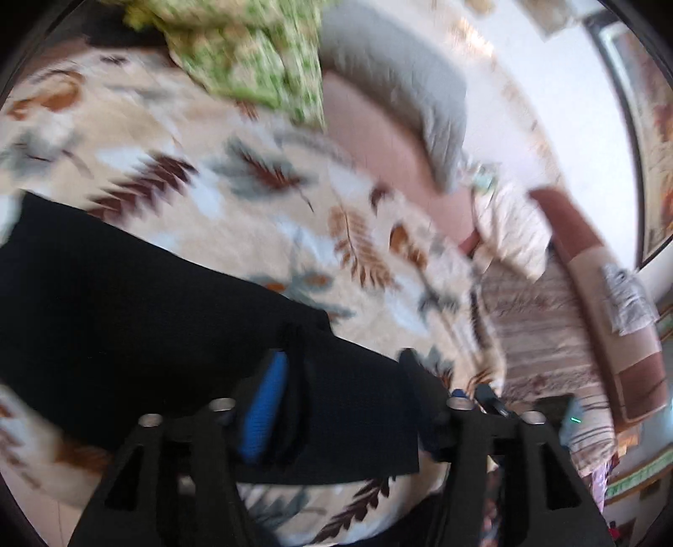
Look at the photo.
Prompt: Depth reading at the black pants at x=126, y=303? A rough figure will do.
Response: Approximately 131 mm.

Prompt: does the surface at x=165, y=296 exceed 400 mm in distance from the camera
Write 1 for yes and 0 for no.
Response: 0

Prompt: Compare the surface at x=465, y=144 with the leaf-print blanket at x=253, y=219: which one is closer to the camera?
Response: The leaf-print blanket at x=253, y=219.

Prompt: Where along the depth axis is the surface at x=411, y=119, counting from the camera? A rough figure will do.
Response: Approximately 513 mm.

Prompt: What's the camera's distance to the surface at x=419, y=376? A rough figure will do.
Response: Approximately 97 mm.

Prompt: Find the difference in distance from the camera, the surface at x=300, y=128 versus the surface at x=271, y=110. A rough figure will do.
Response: Approximately 67 mm.

